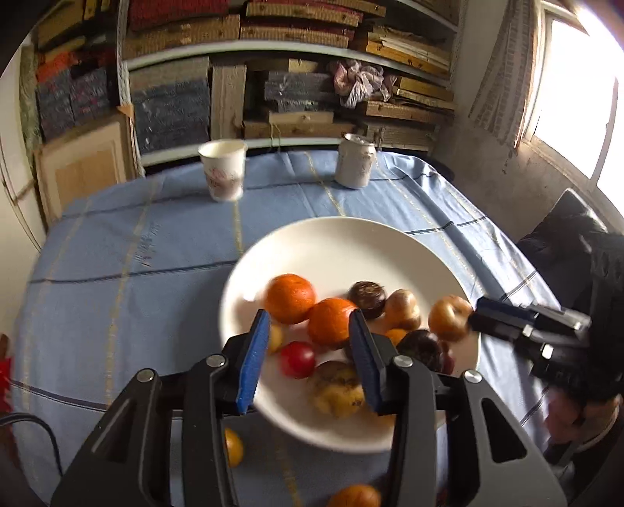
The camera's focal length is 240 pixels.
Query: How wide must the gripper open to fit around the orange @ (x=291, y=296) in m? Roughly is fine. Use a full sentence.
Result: Side to side, the width of the orange @ (x=291, y=296) is about 0.04 m.
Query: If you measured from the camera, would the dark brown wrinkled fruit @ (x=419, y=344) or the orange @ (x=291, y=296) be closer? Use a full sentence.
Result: When the dark brown wrinkled fruit @ (x=419, y=344) and the orange @ (x=291, y=296) are compared by distance to the camera, the closer is the dark brown wrinkled fruit.
